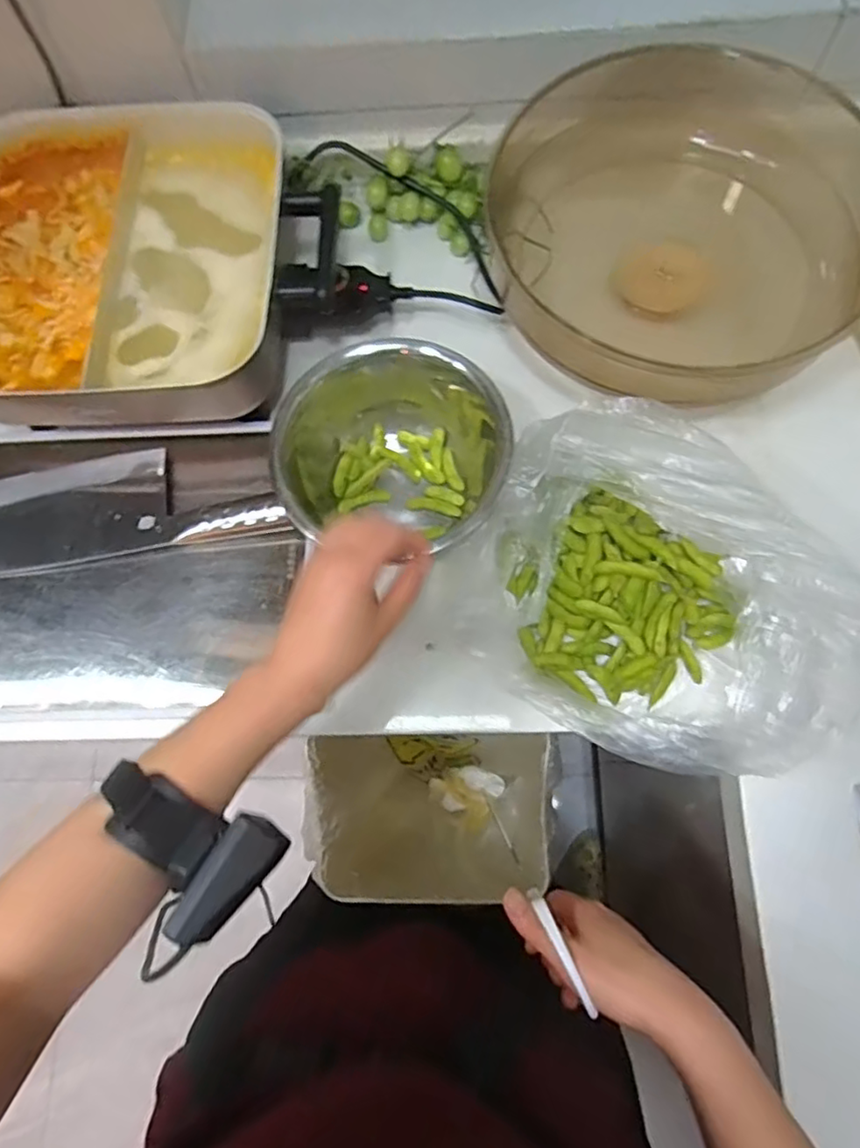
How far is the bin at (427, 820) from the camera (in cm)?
69.6
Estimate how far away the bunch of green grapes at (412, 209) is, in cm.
65.4
